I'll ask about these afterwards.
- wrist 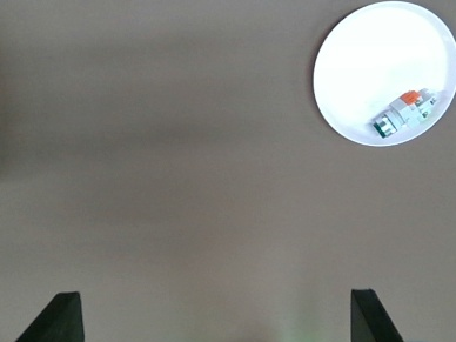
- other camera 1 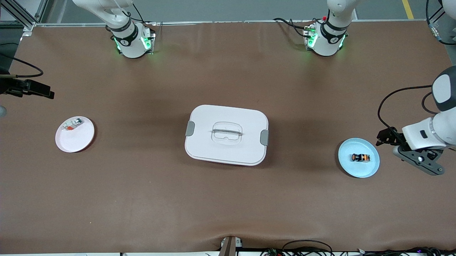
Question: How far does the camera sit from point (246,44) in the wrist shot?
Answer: 55.9 centimetres

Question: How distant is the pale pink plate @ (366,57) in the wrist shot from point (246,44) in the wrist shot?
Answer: 15.4 centimetres

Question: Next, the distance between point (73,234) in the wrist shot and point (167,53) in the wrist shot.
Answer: 30.0 centimetres

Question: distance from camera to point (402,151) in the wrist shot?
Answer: 61.1 centimetres

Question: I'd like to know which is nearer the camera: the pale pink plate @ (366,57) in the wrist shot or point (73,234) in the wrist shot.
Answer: the pale pink plate @ (366,57) in the wrist shot

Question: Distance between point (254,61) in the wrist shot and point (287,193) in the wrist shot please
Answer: 19.1 centimetres

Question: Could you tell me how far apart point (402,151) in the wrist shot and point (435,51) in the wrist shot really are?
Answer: 13.9 centimetres

